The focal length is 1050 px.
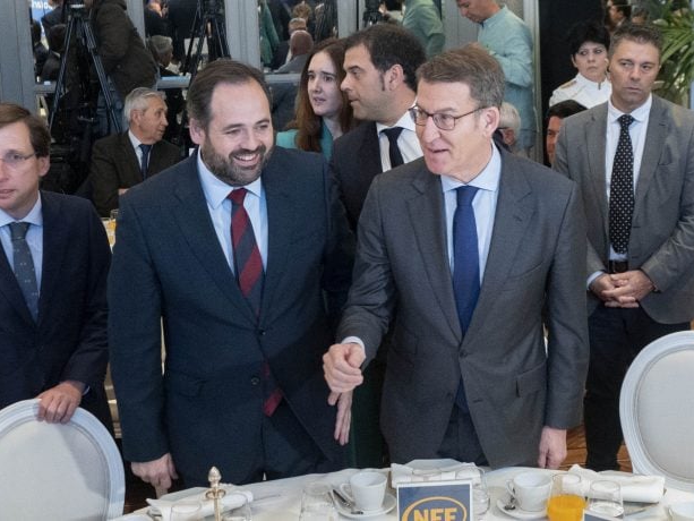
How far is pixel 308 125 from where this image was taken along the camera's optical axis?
3.61 m

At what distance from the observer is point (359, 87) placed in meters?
3.14

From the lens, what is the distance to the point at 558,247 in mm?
2408

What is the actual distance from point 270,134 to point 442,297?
0.53m

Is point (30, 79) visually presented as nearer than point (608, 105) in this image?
No

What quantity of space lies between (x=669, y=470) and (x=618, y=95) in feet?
4.48

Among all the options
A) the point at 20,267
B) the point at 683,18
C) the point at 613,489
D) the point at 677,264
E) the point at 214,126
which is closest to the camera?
the point at 613,489

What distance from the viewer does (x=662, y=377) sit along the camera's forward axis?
2.55m

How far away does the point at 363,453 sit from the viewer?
335cm

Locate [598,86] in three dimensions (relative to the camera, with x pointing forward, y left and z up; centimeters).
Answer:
(545, -131, 90)

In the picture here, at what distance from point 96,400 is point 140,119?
3405 millimetres

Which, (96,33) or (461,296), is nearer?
(461,296)

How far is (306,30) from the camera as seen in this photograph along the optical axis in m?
7.00

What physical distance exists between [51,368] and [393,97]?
4.08ft

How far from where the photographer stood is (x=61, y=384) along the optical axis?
2562 mm

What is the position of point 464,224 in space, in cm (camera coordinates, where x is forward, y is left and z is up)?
(238, -27, 8)

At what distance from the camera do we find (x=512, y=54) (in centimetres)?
566

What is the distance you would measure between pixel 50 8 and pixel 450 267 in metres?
5.30

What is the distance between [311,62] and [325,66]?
0.09 m

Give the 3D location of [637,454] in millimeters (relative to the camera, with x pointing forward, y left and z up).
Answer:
(2561, -710, -474)

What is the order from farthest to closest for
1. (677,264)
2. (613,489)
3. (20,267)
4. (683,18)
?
1. (683,18)
2. (677,264)
3. (20,267)
4. (613,489)

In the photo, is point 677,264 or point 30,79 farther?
point 30,79

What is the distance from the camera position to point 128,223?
2354mm
